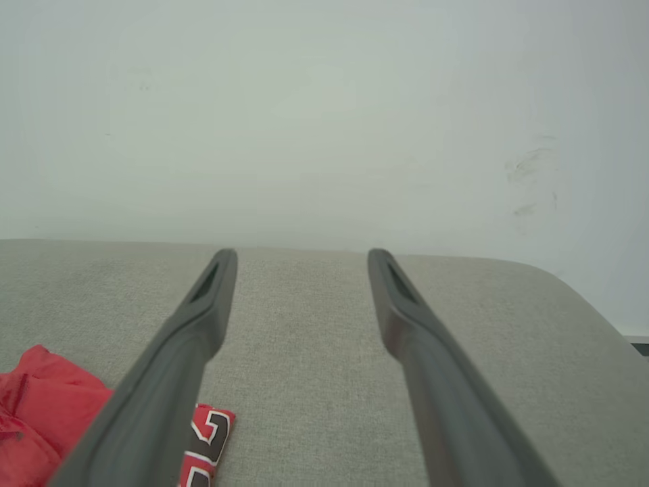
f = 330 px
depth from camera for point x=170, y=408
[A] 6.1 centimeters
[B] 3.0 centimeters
A
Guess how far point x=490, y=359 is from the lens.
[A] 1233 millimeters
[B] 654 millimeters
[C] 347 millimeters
C
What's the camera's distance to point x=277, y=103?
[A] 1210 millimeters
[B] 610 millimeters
B
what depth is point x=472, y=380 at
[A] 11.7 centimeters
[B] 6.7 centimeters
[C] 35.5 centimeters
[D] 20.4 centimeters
B
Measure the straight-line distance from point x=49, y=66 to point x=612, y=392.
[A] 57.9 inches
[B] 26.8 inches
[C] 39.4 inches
C
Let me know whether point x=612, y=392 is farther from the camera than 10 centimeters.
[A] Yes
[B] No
A
